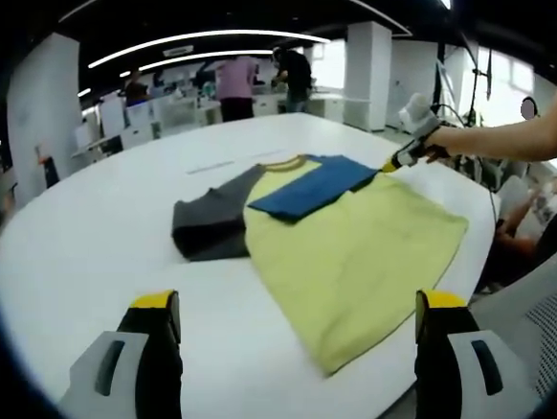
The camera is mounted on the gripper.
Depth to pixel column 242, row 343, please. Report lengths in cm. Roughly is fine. Roughly 16cm.
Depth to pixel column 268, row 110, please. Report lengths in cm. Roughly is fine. Roughly 244cm.
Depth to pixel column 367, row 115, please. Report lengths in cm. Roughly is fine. Roughly 363cm.
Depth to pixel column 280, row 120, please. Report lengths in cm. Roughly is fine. Roughly 98cm.
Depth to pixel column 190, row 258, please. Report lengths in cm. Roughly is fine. Roughly 26cm.
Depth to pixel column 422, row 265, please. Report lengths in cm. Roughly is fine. Roughly 22cm.
